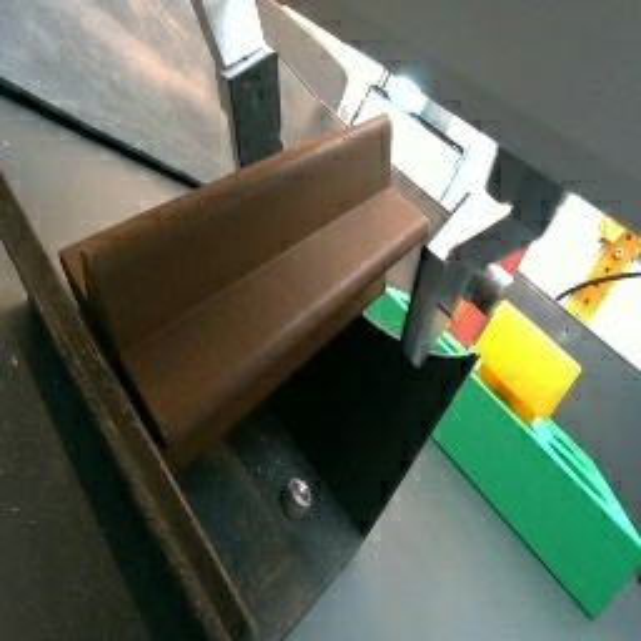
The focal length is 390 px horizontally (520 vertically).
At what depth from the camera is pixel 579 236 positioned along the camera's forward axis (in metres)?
1.96

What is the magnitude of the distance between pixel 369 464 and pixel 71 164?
225mm

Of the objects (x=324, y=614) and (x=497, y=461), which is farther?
(x=497, y=461)

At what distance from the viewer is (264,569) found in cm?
11.1

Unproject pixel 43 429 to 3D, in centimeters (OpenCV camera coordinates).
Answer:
(-7.4, 2.2, 10.6)

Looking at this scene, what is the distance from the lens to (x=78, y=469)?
104 mm

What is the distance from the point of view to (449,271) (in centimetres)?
11.5

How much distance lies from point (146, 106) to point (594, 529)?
1.387 ft

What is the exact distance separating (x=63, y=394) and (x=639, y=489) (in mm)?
569

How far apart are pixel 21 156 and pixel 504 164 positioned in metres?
0.23

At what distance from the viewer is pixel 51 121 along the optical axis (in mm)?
269

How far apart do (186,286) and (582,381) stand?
53.9 centimetres

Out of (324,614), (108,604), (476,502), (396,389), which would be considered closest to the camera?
(108,604)

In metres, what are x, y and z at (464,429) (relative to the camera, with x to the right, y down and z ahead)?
(0.118, 0.064, 0.305)

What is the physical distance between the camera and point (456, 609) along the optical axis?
0.560 feet

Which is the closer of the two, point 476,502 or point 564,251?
point 476,502

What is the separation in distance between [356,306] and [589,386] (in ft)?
1.56

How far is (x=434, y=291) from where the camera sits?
4.72 inches

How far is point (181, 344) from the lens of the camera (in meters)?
0.09

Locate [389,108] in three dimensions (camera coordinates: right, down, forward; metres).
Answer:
(0.476, -0.992, 2.434)

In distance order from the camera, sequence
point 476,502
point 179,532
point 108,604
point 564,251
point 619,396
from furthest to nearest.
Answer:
point 564,251 > point 619,396 > point 476,502 > point 108,604 > point 179,532

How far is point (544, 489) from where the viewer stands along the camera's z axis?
278 millimetres

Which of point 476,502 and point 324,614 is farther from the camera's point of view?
point 476,502
